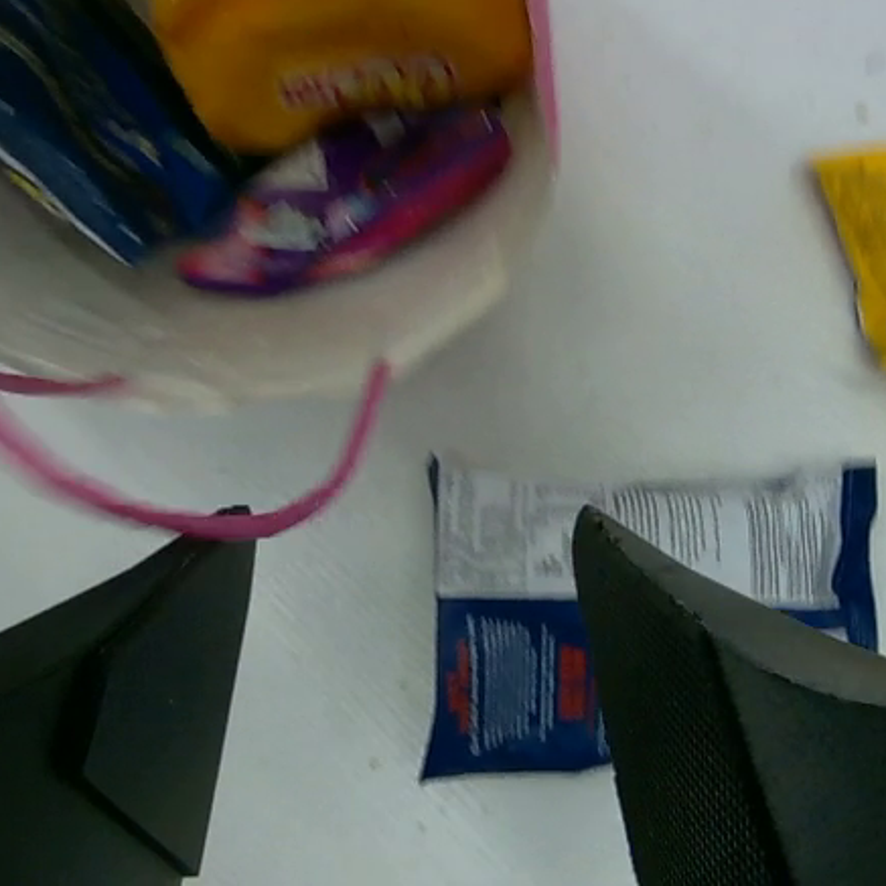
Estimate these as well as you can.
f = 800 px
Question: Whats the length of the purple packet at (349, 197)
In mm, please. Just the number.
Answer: 125

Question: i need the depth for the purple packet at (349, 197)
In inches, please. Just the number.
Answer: 11.7

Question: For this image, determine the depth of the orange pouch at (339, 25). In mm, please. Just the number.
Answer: 265

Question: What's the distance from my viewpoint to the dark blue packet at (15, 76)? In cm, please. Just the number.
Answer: 25.8

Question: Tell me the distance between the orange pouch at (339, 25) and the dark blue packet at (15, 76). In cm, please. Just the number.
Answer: 10.7

